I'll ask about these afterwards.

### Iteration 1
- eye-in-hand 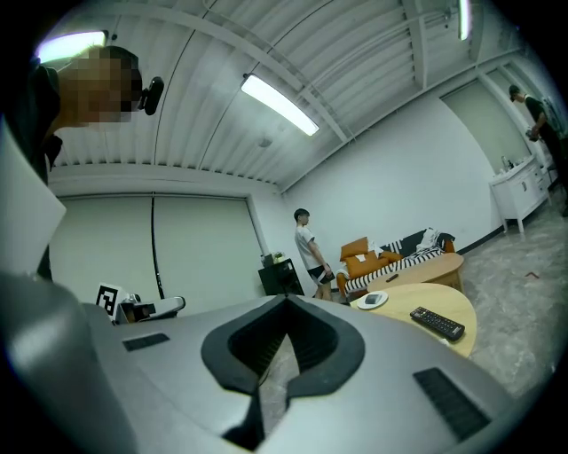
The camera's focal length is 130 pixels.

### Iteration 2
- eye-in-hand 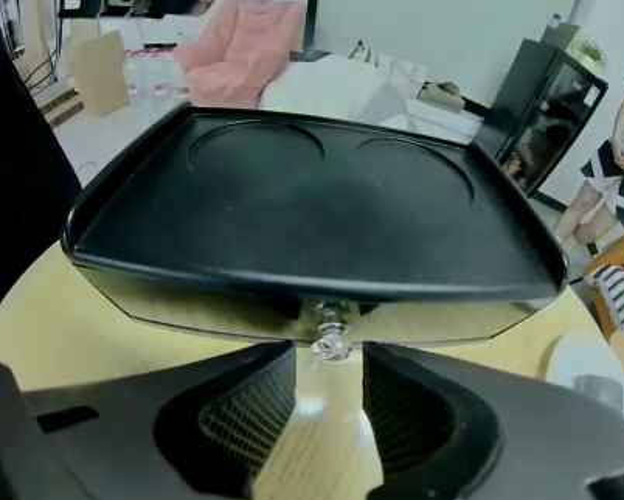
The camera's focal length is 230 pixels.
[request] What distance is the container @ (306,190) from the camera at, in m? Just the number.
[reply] 0.11
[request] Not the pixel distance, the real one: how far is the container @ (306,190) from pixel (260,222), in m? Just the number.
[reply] 0.03
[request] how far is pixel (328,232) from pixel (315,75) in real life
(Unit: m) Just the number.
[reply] 1.51
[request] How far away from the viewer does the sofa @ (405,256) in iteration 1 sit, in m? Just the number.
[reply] 1.66
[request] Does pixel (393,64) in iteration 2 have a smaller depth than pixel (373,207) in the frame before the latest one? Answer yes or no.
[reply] yes
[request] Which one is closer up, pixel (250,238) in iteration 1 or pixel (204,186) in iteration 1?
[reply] pixel (204,186) in iteration 1
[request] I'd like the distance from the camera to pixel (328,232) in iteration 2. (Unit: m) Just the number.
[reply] 0.10
